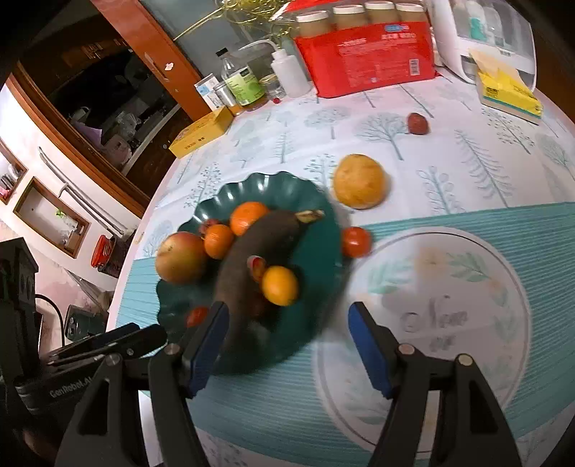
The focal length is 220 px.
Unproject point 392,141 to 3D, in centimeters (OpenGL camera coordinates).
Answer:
(14.0, 14.3, -24.8)

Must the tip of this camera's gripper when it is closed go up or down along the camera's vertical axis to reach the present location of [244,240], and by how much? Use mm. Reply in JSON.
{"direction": "up", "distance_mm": 42}

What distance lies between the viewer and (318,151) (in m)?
0.293

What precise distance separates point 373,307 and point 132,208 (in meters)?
1.339

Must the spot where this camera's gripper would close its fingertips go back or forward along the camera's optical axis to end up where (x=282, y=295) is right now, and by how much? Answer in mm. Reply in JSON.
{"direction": "forward", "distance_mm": 49}

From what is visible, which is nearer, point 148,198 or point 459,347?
point 459,347

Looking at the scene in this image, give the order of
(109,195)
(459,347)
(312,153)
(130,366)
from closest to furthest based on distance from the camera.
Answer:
(130,366), (459,347), (312,153), (109,195)

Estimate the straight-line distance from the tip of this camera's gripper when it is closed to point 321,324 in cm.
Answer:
6.5

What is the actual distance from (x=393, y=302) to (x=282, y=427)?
144 mm

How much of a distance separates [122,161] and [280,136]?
1.257m

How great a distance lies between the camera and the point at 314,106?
377 millimetres

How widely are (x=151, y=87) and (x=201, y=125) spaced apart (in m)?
1.924

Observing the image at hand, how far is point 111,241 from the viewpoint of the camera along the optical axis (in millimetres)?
1025

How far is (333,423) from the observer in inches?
5.17

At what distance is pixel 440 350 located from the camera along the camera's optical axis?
0.415ft

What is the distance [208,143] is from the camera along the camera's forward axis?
500 mm

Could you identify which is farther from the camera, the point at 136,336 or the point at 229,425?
the point at 229,425

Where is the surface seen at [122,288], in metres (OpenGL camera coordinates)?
(-0.349, -0.086, -0.359)

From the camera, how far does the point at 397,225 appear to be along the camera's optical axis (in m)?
0.193

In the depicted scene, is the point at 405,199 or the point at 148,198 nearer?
the point at 405,199

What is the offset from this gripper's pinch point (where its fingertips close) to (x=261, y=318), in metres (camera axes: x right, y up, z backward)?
(-0.026, -0.029, -0.066)

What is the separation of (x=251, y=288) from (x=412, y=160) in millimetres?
232

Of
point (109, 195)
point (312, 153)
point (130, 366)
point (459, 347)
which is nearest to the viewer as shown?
point (130, 366)

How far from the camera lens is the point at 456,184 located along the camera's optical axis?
18.1 cm

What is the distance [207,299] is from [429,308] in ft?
0.743

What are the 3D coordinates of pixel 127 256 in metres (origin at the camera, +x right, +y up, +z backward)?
(-0.377, -0.022, -0.413)

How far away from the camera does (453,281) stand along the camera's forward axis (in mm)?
146
